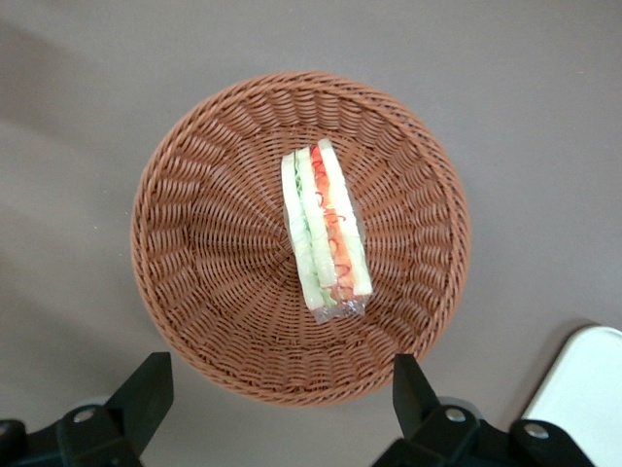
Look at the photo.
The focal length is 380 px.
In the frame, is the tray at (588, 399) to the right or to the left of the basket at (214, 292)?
right
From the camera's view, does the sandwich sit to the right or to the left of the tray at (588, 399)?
left
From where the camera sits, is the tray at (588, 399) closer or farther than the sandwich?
farther
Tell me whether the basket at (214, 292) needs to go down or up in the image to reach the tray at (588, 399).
down
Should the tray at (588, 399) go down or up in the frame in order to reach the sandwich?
up
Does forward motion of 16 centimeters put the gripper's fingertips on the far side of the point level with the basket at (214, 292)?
nope
